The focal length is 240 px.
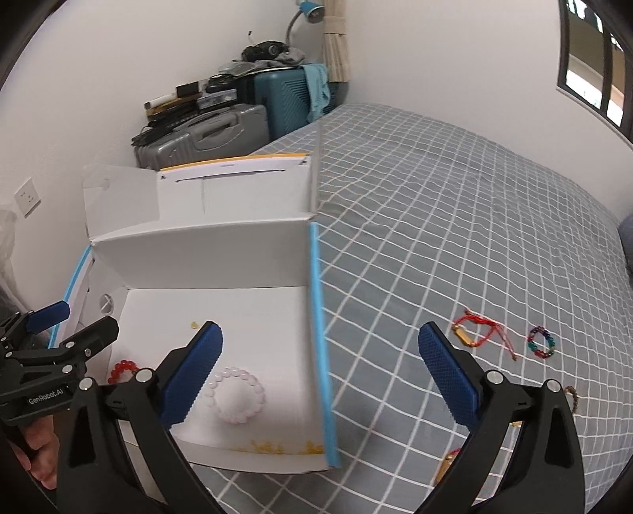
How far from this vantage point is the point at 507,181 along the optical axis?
63.2cm

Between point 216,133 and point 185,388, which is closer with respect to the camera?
point 185,388

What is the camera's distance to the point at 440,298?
33.3 centimetres

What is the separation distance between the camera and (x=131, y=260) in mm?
273

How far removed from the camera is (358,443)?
0.202 m

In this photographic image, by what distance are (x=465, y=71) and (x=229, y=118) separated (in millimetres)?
955

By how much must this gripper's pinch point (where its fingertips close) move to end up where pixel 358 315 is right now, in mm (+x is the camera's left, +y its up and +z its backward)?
(-46, -41, -185)

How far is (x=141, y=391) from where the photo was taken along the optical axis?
0.052 m

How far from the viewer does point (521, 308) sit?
31.3 cm

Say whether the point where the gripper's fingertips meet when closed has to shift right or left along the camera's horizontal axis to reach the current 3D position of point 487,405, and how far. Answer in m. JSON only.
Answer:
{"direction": "right", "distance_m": 0.050}

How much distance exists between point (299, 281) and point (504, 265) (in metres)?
0.398

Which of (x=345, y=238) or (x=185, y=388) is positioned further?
(x=345, y=238)

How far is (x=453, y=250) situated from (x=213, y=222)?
0.407 metres

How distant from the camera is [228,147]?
680 mm

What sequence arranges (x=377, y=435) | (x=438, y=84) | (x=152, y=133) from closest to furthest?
(x=377, y=435)
(x=152, y=133)
(x=438, y=84)

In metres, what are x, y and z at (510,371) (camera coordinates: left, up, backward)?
(-0.267, -0.162, -0.240)

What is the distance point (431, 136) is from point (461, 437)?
0.934 metres

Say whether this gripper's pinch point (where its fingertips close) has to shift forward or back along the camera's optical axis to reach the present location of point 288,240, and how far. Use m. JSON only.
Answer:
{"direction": "forward", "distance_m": 0.144}

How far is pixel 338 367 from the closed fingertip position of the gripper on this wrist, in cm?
16.4

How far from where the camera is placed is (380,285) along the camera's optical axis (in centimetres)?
35.1

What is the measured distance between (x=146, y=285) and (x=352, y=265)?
1.119ft

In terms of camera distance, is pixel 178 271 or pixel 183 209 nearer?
pixel 178 271

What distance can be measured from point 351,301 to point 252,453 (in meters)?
0.237

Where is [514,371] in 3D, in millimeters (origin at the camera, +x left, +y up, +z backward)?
(-276, -164, -238)

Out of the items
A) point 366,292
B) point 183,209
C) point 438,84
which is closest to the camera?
point 366,292

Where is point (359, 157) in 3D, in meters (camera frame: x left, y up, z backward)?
(-0.109, 0.300, -0.685)

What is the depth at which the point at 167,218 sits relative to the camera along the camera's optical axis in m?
0.453
